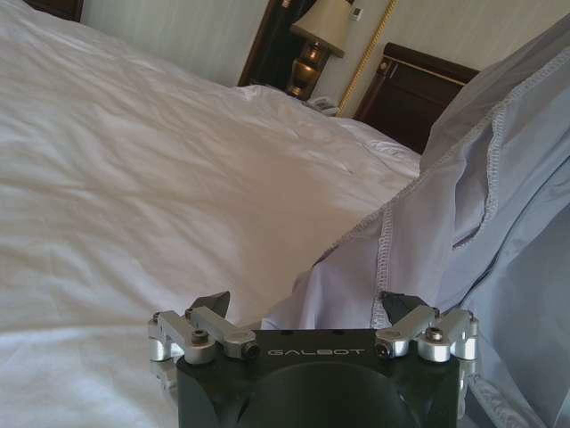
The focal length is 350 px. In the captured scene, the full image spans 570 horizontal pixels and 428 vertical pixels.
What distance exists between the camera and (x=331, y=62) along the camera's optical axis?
2765 mm

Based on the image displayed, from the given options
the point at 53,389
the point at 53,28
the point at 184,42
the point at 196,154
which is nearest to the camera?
the point at 53,389

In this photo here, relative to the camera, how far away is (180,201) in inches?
18.68

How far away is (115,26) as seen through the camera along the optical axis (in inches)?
116.41

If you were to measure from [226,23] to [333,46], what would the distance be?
4.910 feet

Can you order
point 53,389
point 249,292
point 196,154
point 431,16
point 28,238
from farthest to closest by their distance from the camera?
point 431,16 → point 196,154 → point 249,292 → point 28,238 → point 53,389

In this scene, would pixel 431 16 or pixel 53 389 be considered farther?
pixel 431 16

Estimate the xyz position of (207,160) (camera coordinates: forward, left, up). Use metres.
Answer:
(0.647, 0.146, 0.109)

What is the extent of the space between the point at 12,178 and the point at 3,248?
0.398ft

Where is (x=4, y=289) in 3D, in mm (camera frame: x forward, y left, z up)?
(241, 197, -49)

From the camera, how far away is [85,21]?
280.6 centimetres

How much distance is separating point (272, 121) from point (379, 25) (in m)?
1.644

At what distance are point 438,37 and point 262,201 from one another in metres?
2.071

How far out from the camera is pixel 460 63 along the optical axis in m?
1.990

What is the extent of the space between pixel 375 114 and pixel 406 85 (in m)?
0.265

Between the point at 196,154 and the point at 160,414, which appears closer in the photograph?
the point at 160,414

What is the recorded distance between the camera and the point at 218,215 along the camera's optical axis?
49.0 centimetres

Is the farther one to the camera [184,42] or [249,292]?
[184,42]

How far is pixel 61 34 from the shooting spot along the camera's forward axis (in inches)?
41.20

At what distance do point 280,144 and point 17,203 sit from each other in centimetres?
75.7

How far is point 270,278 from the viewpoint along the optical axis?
418 mm

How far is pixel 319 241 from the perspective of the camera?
57.3cm

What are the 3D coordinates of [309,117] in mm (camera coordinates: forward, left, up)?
(1465, -94, 425)
